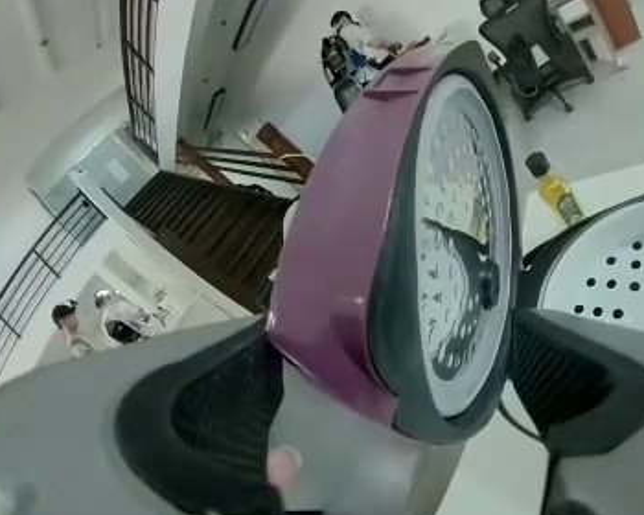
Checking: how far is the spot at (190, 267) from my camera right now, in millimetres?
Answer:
That's 2273 mm.
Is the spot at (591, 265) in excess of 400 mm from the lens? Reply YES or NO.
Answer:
NO
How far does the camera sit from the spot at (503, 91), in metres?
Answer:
1.752 m or so.
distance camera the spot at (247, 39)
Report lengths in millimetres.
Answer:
It's about 2521 mm away.
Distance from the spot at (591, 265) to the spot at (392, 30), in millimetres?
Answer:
Somewhere around 2865 mm.
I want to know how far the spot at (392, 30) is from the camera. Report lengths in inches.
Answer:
Approximately 79.4 in.
